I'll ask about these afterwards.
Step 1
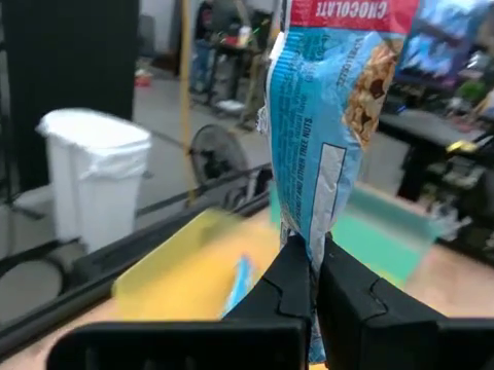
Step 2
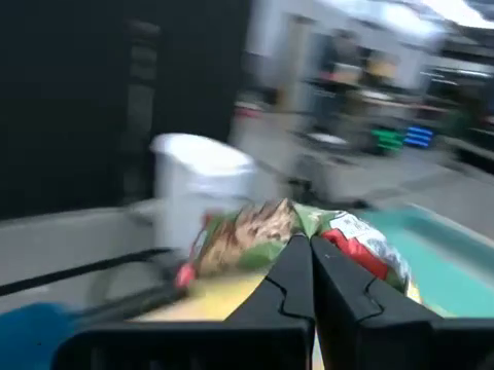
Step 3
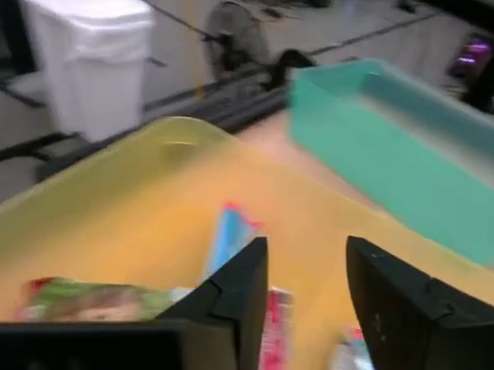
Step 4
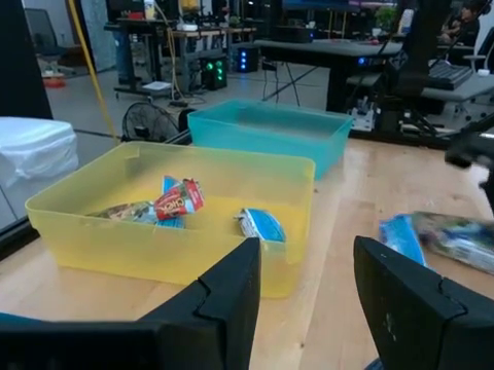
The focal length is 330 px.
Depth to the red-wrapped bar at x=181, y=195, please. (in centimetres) The red-wrapped bar at x=181, y=195 has a depth from the camera of 37 cm.
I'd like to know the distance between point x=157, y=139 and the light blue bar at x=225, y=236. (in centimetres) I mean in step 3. The estimated distance from the light blue bar at x=225, y=236 to point x=157, y=139 is 8 cm.
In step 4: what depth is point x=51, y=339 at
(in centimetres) Relative to the camera, point x=51, y=339 sits at a depth of 4 cm.
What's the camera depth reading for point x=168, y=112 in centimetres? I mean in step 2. Seen from the camera, point x=168, y=112 lies at a depth of 213 cm.
